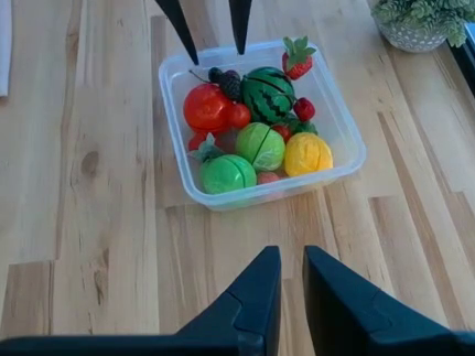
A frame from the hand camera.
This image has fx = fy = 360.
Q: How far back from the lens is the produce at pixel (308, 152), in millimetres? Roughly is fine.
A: ~373 mm
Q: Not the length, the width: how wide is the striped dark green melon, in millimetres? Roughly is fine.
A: ~56 mm
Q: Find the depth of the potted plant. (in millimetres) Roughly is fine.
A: ~436 mm
